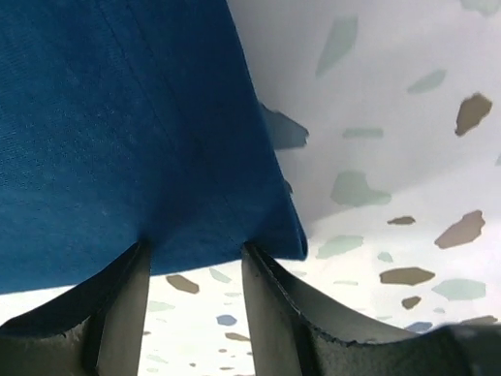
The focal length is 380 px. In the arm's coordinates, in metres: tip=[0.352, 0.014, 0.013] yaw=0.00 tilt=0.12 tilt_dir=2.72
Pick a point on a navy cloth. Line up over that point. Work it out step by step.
Navy cloth: at (71, 115)
Going straight down, the gripper lands at: (195, 246)
Error right in the picture ~ -0.033 m
Error up in the picture ~ 0.061 m
Picture right, in the arm's axes = (cos(yaw), sin(yaw)) = (cos(0.00), sin(0.00)) = (1.000, 0.000)
Picture up, in the arm's axes = (-sin(yaw), cos(yaw)) = (0.000, 1.000)
Move = error right * picture right + error up * picture up = -0.033 * (1.000, 0.000) + 0.061 * (0.000, 1.000) = (-0.033, 0.061) m
Target = tip + move = (0.352, 0.014) + (-0.033, 0.061) = (0.319, 0.075) m
Distance to move = sqrt((-0.033)**2 + 0.061**2) = 0.069 m
Lined up to begin with (within 0.02 m)? 0.069 >= 0.02, so no
